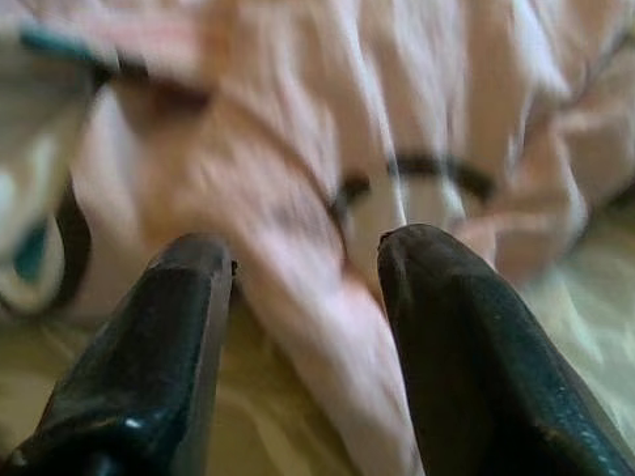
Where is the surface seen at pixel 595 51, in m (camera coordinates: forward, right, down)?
(0.206, 0.105, -0.071)

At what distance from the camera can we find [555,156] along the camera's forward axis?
208 mm

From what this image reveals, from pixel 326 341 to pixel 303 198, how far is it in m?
0.05

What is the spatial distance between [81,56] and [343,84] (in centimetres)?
10.3

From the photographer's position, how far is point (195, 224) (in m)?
0.17

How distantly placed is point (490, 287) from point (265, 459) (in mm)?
152

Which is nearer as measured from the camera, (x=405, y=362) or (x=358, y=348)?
(x=405, y=362)

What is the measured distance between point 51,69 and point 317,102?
0.11 meters

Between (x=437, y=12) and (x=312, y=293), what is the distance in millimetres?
112

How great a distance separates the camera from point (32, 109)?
0.20 meters

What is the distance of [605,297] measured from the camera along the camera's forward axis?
24.2 cm

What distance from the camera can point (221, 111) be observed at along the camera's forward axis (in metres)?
0.18

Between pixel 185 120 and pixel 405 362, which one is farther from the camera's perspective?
pixel 185 120

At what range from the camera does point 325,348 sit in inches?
6.81

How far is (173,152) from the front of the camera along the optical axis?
188 millimetres

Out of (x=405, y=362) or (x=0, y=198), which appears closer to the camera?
(x=405, y=362)

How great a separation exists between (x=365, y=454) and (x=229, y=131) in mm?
122

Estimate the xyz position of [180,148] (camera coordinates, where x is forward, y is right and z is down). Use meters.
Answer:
(0.188, -0.050, -0.033)

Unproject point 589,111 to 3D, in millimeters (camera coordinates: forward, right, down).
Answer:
(207, 104, -48)

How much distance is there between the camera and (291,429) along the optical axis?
0.20 meters

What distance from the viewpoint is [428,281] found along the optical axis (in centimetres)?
7.8
